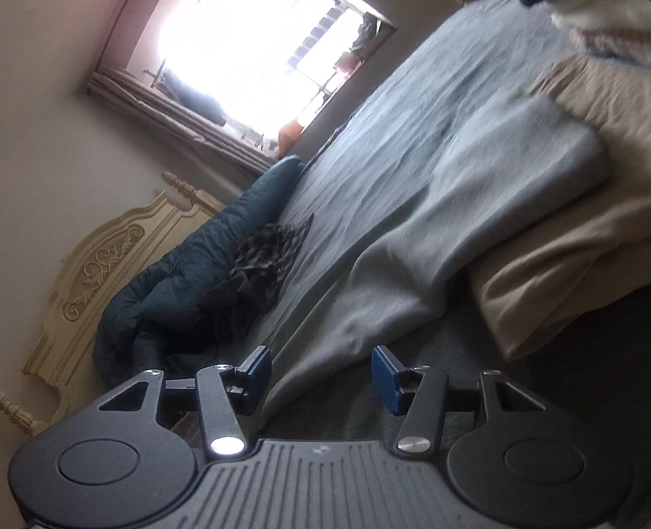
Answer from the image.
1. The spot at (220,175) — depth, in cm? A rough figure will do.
Roughly 232 cm
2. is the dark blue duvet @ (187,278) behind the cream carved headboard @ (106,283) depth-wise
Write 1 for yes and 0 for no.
0
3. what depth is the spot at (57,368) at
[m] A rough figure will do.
Roughly 0.93 m
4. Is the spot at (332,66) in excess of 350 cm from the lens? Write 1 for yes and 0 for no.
0
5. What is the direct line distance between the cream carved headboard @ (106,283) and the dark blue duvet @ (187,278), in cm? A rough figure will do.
Roughly 63 cm
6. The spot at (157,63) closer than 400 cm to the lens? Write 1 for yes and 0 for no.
1
